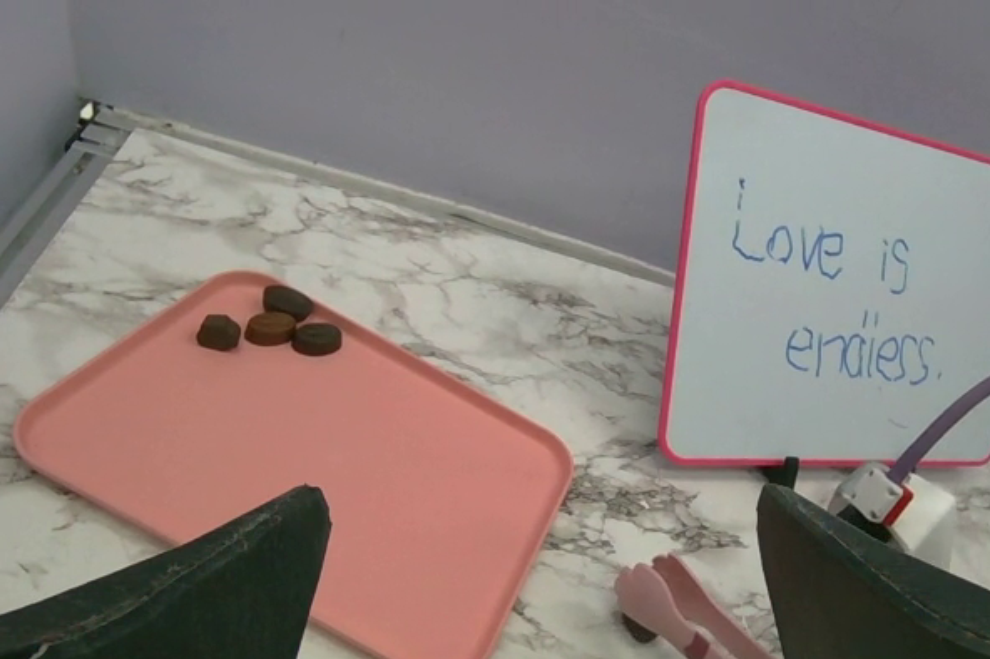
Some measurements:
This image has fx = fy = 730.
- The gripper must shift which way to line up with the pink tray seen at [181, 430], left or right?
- left
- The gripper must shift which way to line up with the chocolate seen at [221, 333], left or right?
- left
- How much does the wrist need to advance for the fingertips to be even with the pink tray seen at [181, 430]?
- 204 mm
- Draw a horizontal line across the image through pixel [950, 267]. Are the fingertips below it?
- yes
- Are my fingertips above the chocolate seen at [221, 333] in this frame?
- no
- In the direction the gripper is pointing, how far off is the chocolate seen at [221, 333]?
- 283 mm
